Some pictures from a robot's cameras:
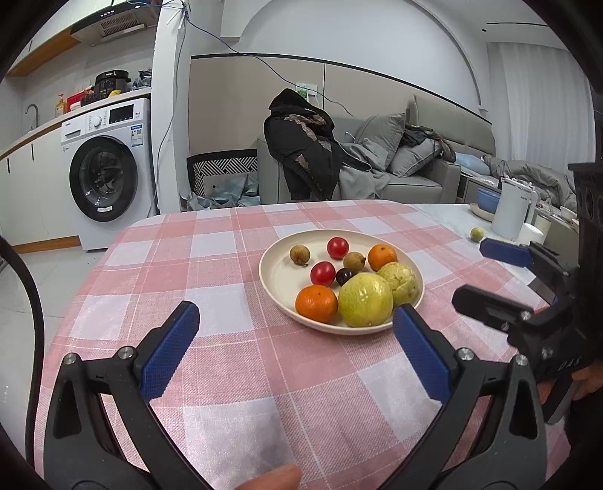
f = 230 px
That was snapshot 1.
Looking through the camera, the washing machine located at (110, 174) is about 107.0 centimetres away.
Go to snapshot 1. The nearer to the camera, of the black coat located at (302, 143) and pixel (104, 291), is pixel (104, 291).
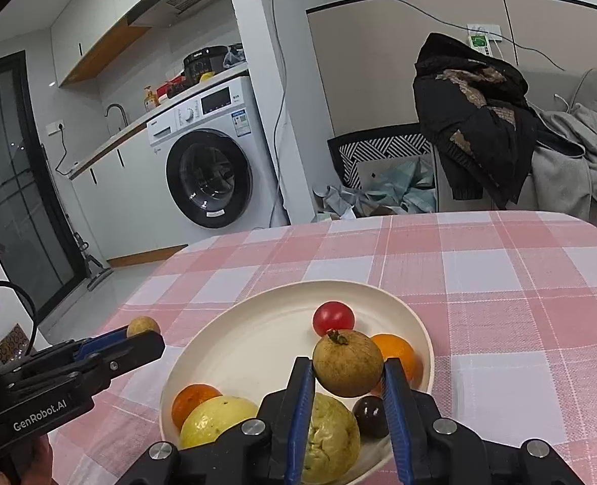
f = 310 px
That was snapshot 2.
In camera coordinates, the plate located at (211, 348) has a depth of 25.5 centimetres.
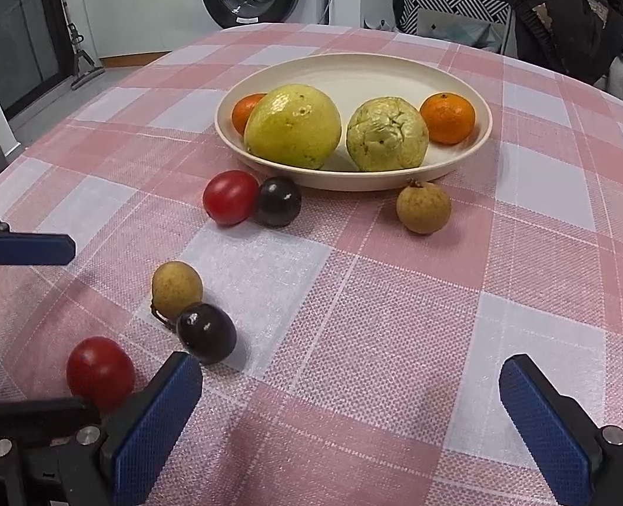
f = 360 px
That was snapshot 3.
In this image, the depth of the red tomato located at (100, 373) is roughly 11.9 centimetres.
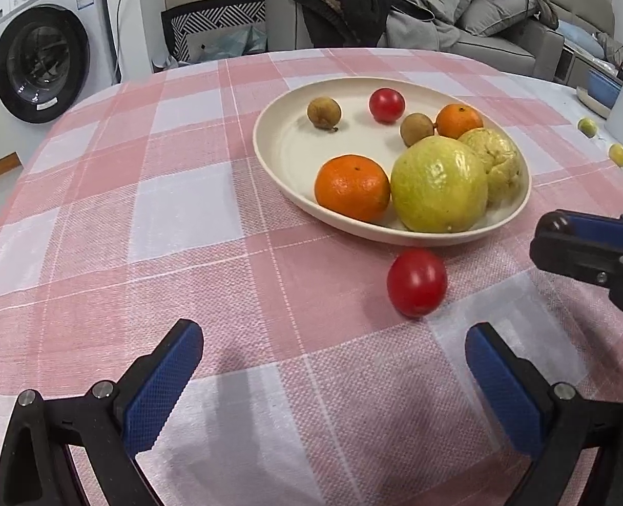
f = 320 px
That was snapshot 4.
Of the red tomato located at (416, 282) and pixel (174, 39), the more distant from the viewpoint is pixel (174, 39).
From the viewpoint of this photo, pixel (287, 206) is 19.0 centimetres away.
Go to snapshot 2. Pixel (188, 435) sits 13.0 centimetres from the camera.
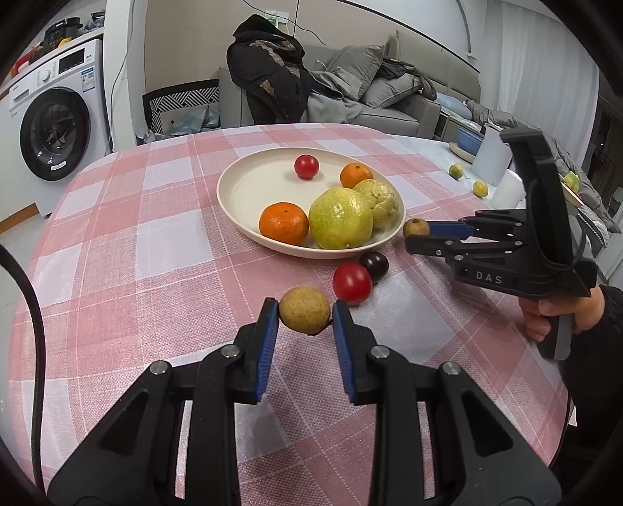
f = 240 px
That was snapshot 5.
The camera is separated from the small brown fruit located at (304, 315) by 10.7 centimetres.
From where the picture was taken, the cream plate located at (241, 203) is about 24.1 centimetres away.
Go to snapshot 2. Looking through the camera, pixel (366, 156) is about 164.1 centimetres away.
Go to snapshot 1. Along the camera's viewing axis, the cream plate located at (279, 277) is 27.9 centimetres out.
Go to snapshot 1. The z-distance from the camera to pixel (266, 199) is 144.8 centimetres.
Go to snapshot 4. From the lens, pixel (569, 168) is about 23.1 centimetres away.
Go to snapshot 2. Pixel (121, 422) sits 21.5 centimetres from the camera.
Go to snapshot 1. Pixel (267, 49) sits 134.0 centimetres from the camera.
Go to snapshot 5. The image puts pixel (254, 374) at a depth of 6.8 centimetres.
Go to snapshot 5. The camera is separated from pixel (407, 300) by 18.3 centimetres.
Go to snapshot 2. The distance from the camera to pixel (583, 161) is 63.7 centimetres.
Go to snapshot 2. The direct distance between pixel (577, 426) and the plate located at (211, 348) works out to 28.4 centimetres.
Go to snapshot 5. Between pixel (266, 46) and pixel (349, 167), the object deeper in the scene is pixel (266, 46).
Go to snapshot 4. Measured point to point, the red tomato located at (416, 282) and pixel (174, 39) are 170.3 centimetres apart.
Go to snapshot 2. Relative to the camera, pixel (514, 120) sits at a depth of 70.8 centimetres.
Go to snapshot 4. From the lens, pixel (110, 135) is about 25.3 centimetres away.
